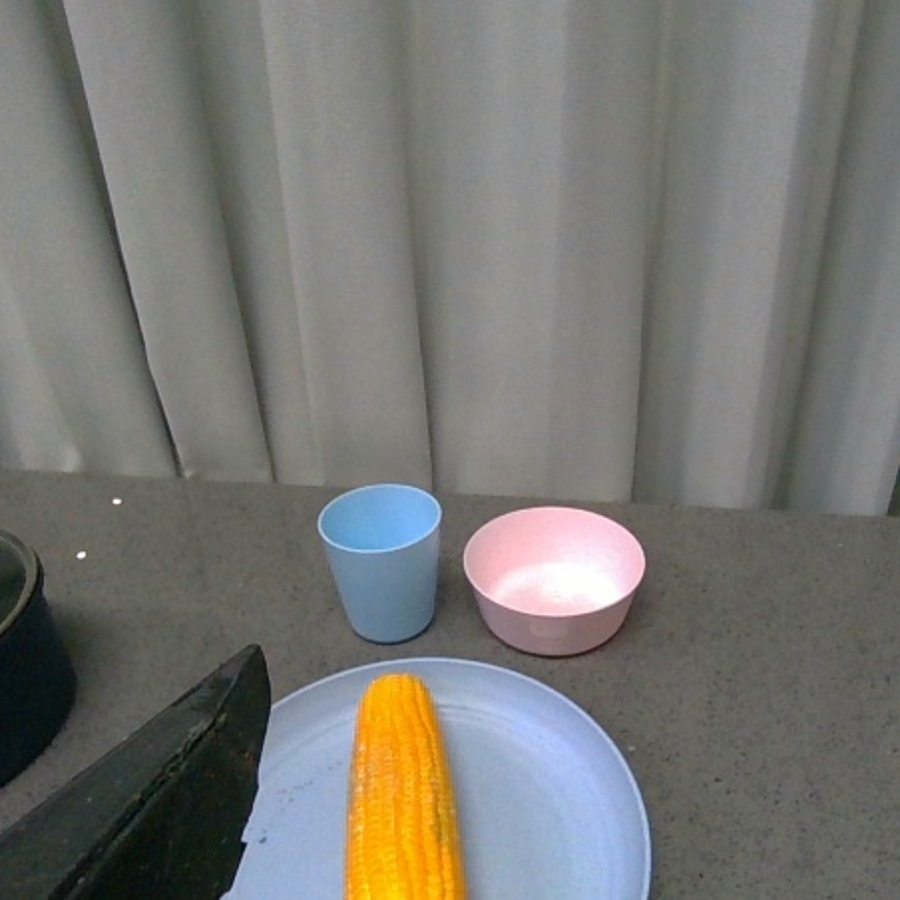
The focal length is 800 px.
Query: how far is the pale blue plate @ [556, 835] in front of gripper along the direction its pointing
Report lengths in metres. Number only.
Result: 0.173
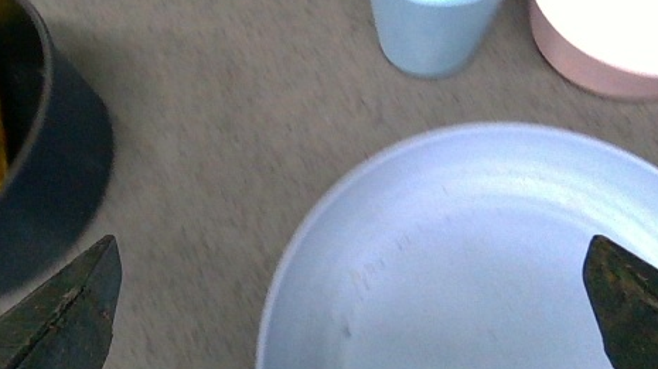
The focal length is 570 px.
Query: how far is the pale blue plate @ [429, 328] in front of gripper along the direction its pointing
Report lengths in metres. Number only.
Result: 0.102
